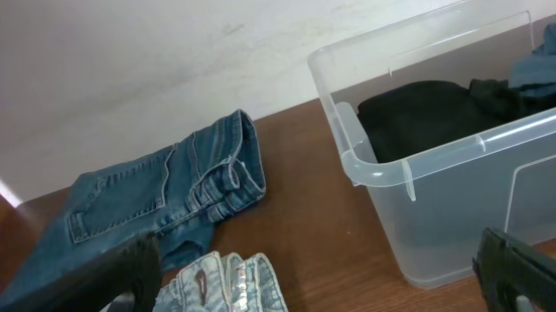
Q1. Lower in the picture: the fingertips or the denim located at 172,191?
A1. the fingertips

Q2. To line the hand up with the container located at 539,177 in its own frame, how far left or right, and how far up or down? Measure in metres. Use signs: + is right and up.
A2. [+0.140, -0.046]

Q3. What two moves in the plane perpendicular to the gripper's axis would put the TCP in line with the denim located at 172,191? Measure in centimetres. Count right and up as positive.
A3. [-18.7, -17.4]

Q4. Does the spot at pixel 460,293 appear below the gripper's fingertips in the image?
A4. yes

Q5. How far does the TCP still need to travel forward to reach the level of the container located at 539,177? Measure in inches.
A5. 4.1

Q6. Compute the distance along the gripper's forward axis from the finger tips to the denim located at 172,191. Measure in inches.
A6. 10.3

